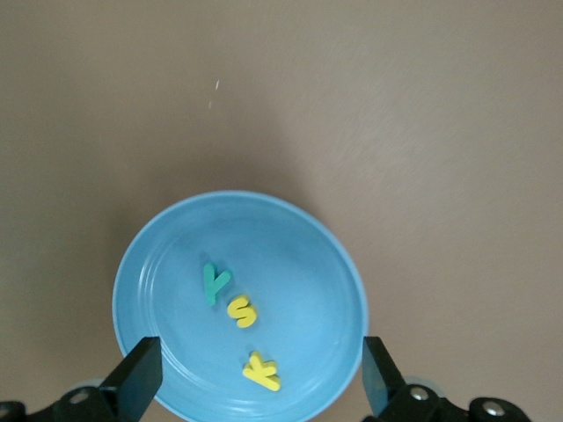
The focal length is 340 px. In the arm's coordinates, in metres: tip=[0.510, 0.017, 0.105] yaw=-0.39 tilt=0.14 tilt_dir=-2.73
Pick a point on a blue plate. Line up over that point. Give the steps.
Blue plate: pixel (286, 261)
Where the gripper would land: (285, 265)
Gap right in the image ≈ 0.001 m
Gap up in the image ≈ 0.004 m
Image right, in the arm's axes = (cos(yaw), sin(yaw)) = (cos(-0.39), sin(-0.39)) = (0.925, -0.380)
Image up, in the arm's axes = (-sin(yaw), cos(yaw)) = (0.380, 0.925)
Move = gap right * image right + gap up * image up = 0.001 * (0.925, -0.380) + 0.004 * (0.380, 0.925) = (0.002, 0.003) m
Target = tip + move = (0.510, 0.017) + (0.002, 0.003) = (0.512, 0.020) m
Length of the move = sqrt(0.002^2 + 0.003^2) = 0.004 m
Lined up before the move (within 0.02 m)? 0.004 < 0.02, so yes
